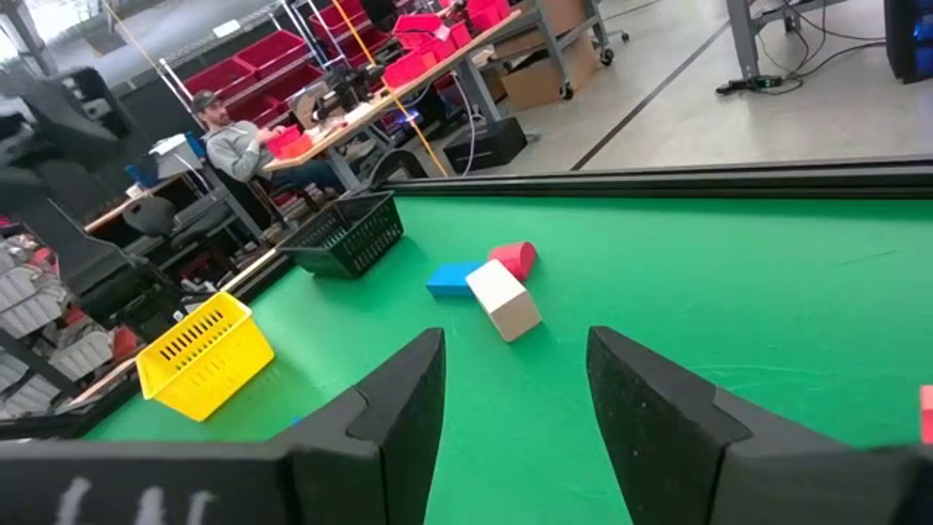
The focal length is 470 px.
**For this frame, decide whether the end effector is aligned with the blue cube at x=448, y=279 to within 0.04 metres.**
nope

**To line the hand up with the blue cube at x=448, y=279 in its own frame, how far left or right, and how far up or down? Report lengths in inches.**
left 1.2, then down 4.0

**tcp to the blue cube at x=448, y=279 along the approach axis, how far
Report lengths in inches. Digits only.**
11.3

